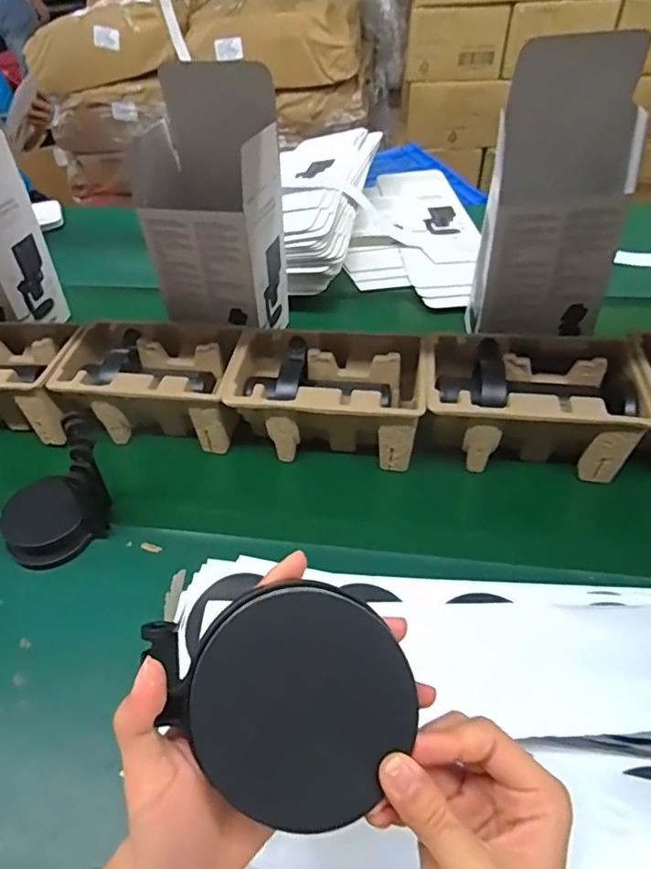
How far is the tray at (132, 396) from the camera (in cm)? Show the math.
Edge pixels: (46, 385), (220, 400)
Real size ~ 22.7 cm
Apparent size = sqrt((220 - 46)**2 + (400 - 385)**2) = 175 px
Focal length ~ 570 px
Distance = focal length * real size / apparent size = 570 * 22.7 / 175 = 73.9 cm
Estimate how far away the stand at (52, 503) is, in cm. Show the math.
Edge pixels: (92, 438), (12, 557)
Real size ~ 15.3 cm
Apparent size = sqrt((92 - 12)**2 + (557 - 438)**2) = 143 px
Distance = focal length * real size / apparent size = 570 * 15.3 / 143 = 61.0 cm
